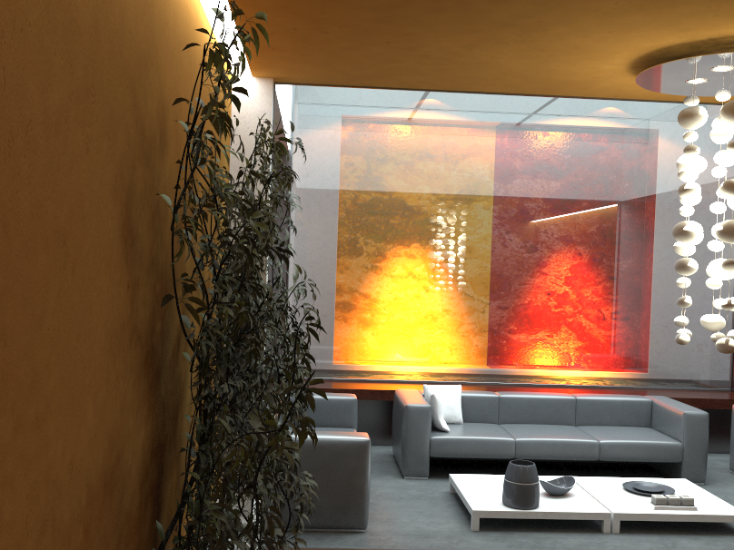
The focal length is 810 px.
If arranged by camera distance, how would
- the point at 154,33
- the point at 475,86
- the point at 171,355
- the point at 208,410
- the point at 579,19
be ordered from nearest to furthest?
the point at 154,33, the point at 208,410, the point at 171,355, the point at 579,19, the point at 475,86

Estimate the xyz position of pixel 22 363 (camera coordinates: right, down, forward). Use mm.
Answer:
(-649, 167, 1507)

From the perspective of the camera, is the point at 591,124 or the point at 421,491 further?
the point at 591,124

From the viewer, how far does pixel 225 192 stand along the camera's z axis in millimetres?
2725

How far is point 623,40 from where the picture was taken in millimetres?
3983

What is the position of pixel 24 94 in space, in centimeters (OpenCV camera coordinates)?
(-63, -33, 148)

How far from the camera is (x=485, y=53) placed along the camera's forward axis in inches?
169

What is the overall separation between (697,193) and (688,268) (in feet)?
1.27

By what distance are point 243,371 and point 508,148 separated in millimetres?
6397

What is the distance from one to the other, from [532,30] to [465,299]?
5169mm

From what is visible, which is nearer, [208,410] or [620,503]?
[208,410]

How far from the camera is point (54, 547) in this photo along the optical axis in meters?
1.73

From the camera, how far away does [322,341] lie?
28.6 ft

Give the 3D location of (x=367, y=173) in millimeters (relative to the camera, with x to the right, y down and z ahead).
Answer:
(5, -1095, 8737)

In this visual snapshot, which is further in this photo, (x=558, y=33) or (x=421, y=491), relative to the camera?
(x=421, y=491)

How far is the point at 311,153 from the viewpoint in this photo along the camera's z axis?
342 inches

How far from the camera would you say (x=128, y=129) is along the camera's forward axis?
90.7 inches

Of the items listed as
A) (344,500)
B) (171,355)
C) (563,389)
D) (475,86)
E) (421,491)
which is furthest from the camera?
(563,389)

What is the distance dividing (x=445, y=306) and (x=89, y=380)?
276 inches

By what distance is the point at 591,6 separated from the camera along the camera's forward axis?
11.5 feet

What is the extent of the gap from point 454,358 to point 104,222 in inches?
277

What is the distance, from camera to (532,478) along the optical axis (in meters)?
5.76

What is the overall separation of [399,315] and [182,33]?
19.4 feet
